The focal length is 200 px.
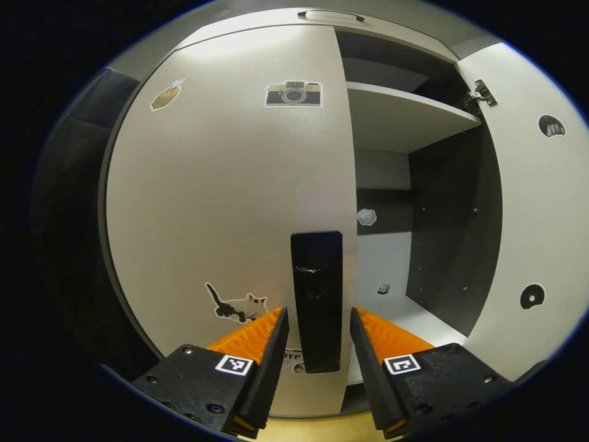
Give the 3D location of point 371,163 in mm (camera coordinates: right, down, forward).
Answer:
(182, -159, 429)

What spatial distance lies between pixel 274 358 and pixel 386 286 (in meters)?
0.487

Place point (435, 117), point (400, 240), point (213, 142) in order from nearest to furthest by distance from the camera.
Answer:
1. point (213, 142)
2. point (435, 117)
3. point (400, 240)

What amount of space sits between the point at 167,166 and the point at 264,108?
99mm

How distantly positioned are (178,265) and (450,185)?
43.9 cm

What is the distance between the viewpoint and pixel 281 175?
141mm

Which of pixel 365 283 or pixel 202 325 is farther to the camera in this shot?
pixel 365 283

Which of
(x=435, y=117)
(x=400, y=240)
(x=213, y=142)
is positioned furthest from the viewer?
(x=400, y=240)

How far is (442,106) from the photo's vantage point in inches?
6.79

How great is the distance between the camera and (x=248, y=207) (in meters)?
0.142

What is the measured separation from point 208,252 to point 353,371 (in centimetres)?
28.6

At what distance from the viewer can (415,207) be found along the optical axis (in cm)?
42.6

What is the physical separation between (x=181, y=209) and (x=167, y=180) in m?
0.033

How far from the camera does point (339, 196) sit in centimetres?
14.2

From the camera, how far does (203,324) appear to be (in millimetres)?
150

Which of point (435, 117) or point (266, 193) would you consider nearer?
point (266, 193)

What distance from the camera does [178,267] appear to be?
0.477 feet

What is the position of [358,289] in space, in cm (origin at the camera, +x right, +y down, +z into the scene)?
(16.4, 20.7, 47.0)

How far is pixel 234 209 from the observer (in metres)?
0.142

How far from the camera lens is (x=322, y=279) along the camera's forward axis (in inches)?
4.36

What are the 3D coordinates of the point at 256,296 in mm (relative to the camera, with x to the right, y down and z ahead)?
(-32, 69, 147)

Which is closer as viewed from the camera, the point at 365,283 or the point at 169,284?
the point at 169,284

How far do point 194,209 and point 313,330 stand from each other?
5.29 inches
